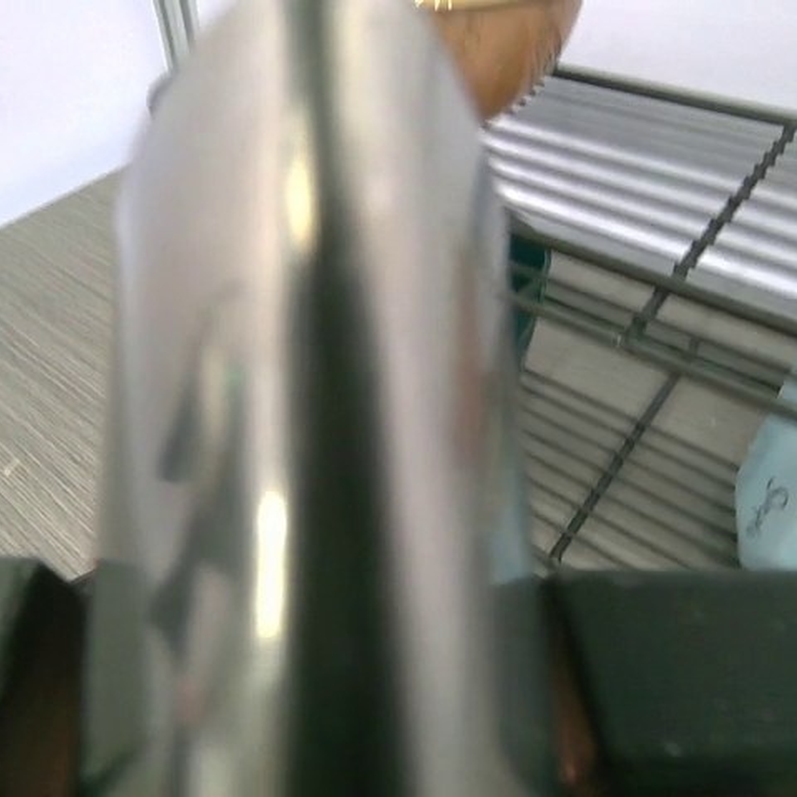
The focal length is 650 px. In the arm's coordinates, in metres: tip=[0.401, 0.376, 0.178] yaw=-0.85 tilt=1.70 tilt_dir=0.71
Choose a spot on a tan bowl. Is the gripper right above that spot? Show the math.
Tan bowl: at (503, 42)
Going straight down, the gripper lands at: (347, 726)
Gap right in the picture ~ 0.063 m
Gap up in the picture ~ 0.149 m
Picture right, in the arm's axes = (cos(yaw), sin(yaw)) = (cos(-0.85), sin(-0.85)) = (0.660, -0.751)
Picture up, in the arm's axes = (-sin(yaw), cos(yaw)) = (0.751, 0.660)
Move = gap right * picture right + gap up * picture up = 0.063 * (0.660, -0.751) + 0.149 * (0.751, 0.660) = (0.153, 0.051) m
Goal = tip + move = (0.401, 0.376) + (0.153, 0.051) = (0.554, 0.427) m
Distance to move = sqrt(0.153**2 + 0.051**2) = 0.161 m
Lined up (within 0.02 m)? 0.161 >= 0.02, so no
